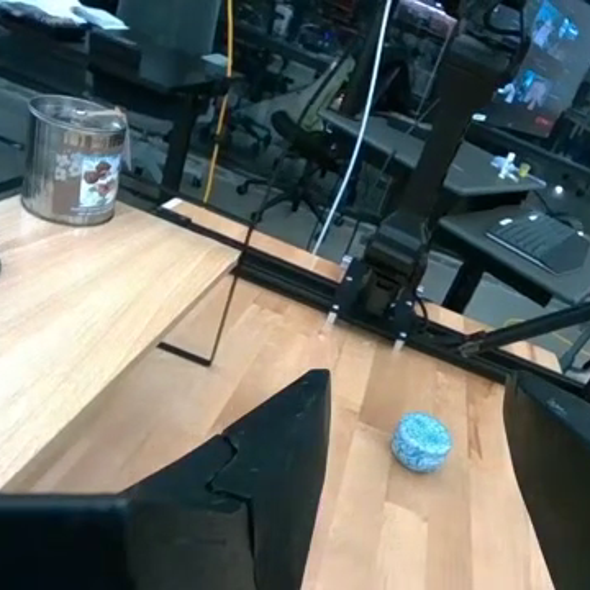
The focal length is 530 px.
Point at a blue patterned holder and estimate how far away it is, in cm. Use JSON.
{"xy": [422, 443], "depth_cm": 56.5}
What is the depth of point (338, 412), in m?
0.617
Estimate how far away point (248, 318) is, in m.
0.710
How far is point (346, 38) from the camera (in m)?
3.394
